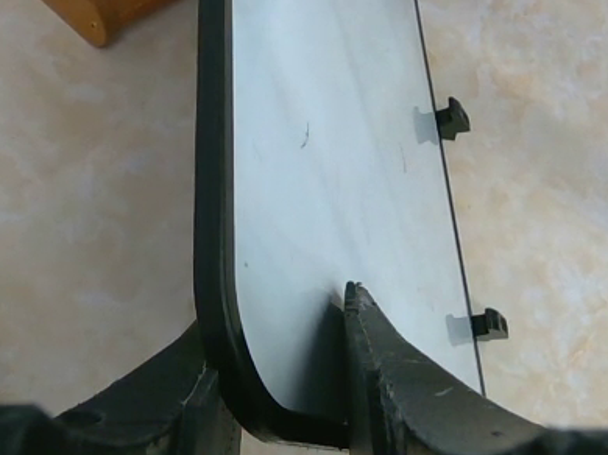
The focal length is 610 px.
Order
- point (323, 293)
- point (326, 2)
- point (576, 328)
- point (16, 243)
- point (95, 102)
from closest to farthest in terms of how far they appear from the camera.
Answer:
point (323, 293)
point (326, 2)
point (16, 243)
point (95, 102)
point (576, 328)

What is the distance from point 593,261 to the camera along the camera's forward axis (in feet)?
1.451

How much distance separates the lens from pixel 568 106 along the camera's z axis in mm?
500

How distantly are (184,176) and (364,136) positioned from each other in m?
0.183

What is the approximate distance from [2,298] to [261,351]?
10.19 inches

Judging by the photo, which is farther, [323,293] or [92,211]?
[92,211]

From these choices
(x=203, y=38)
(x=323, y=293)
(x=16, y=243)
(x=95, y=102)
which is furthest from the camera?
(x=95, y=102)

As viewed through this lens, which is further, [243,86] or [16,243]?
[16,243]

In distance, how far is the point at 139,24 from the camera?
0.410m

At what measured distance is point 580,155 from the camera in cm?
48.1

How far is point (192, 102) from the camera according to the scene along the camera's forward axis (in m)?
0.398

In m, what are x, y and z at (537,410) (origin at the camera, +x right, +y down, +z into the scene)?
(0.145, 0.114, 0.381)

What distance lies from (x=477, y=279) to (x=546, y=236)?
0.072m

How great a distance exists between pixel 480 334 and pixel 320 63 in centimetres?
24.6

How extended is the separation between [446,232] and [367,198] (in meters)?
0.184

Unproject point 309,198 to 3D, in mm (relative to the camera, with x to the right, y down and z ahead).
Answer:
(1, -7, 148)

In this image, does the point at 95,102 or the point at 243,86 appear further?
the point at 95,102

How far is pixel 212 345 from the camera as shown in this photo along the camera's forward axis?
10.2 centimetres

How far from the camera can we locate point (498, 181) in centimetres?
44.7

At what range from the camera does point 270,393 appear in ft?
0.353

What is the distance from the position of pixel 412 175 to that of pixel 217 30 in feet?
0.630

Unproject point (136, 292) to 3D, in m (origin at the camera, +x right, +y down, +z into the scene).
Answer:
(-0.094, 0.036, 0.338)

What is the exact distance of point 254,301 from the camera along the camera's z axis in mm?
109
